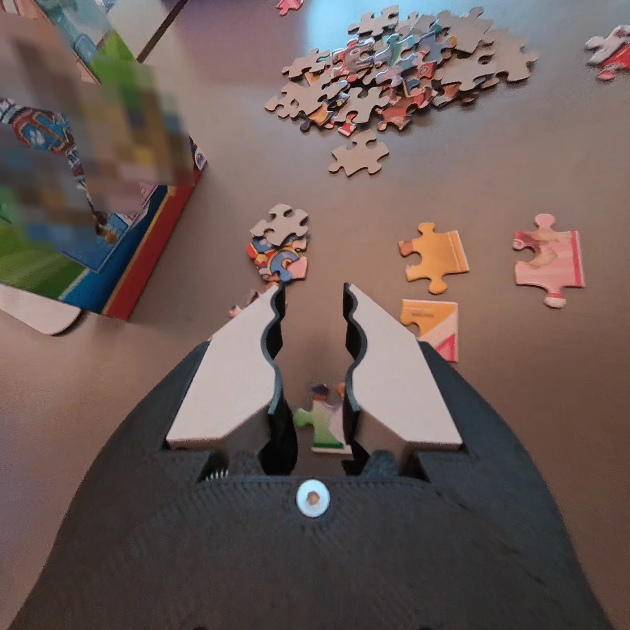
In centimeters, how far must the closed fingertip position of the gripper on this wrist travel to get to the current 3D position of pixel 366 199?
10.6

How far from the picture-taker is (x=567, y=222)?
16.9cm

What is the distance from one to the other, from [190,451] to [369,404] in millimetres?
45

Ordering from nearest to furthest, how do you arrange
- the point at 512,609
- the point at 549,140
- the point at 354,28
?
the point at 512,609
the point at 549,140
the point at 354,28

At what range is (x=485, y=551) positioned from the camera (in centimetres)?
4.3

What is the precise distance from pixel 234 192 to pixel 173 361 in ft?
0.528

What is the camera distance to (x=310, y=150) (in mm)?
242

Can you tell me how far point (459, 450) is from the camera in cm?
6.1

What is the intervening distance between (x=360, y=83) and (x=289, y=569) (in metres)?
0.335

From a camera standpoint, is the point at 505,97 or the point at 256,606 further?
the point at 505,97

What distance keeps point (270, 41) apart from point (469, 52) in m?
0.224

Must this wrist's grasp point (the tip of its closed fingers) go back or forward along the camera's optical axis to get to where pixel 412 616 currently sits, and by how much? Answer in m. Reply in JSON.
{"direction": "back", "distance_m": 0.115}

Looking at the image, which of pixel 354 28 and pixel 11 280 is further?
pixel 354 28

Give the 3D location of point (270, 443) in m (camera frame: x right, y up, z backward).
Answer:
(-0.028, -0.082, -0.168)

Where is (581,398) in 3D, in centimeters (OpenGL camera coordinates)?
(14.2, -4.4, -14.1)

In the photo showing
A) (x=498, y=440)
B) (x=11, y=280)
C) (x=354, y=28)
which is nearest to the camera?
(x=498, y=440)

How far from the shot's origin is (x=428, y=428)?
0.065 metres

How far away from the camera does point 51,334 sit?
0.812ft

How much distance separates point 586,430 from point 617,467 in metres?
0.018

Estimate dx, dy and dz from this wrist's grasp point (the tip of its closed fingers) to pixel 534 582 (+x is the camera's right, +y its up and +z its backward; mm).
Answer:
(33, -56, 112)

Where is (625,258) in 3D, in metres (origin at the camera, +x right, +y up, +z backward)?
(0.182, 0.033, -0.155)

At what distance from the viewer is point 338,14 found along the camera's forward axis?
0.958 ft

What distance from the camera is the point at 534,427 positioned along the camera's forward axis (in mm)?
142

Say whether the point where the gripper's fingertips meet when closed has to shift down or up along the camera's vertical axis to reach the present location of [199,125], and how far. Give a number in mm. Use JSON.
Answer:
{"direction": "up", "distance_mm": 194}

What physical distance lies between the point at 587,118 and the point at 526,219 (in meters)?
0.091

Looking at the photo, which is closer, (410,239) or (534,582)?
(534,582)

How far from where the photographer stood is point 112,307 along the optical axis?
0.216m
